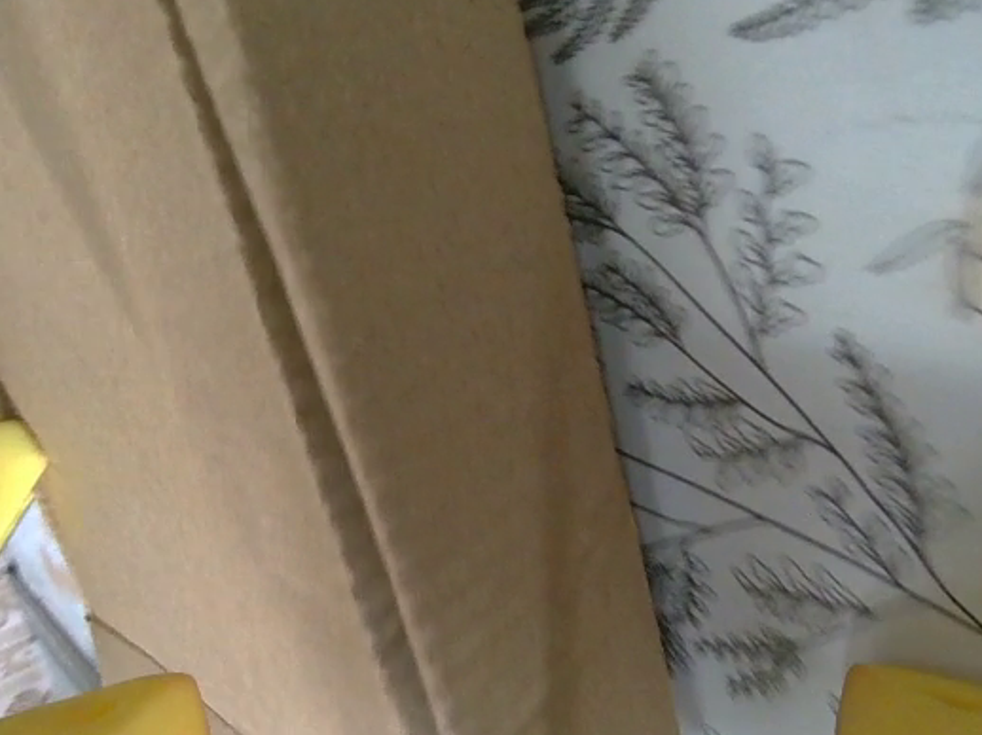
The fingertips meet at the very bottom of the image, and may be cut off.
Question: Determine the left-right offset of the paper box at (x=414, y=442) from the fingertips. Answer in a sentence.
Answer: Measured left/right from the fingertips, the paper box at (x=414, y=442) sits 0.012 m to the left.

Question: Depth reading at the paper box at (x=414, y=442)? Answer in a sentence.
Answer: From where the picture was taken, the paper box at (x=414, y=442) is about 0.079 m away.

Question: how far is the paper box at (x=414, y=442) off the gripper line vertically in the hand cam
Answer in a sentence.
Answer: Measured in the wrist cam image, the paper box at (x=414, y=442)'s vertical distance from the end effector's aim line is 0.036 m up.

